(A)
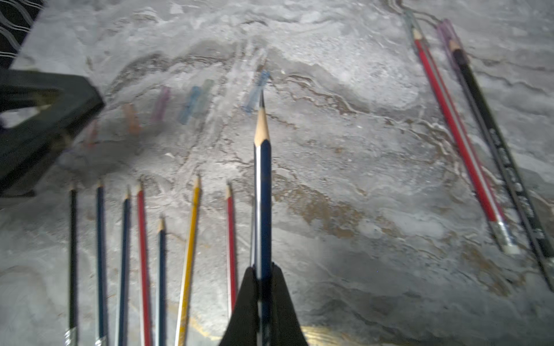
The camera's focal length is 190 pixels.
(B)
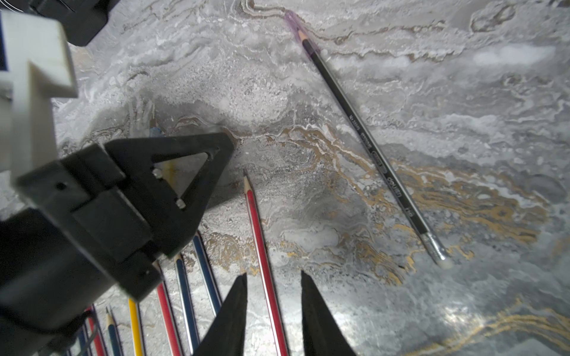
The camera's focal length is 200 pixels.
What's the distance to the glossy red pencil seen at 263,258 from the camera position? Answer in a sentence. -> It's about 15.3 centimetres away.
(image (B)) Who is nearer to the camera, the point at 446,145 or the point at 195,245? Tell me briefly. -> Going with the point at 446,145.
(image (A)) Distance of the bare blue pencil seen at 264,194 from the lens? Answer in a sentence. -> The camera is 7.9 centimetres from the bare blue pencil seen at 264,194.
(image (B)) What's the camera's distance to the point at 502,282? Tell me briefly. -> Maybe 10.4 centimetres.
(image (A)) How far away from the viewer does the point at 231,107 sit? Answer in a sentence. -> The point at 231,107 sits about 22.8 centimetres away.
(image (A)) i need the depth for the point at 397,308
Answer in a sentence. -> Its depth is about 13.3 centimetres.
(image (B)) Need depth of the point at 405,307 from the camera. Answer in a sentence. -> Its depth is about 11.8 centimetres.
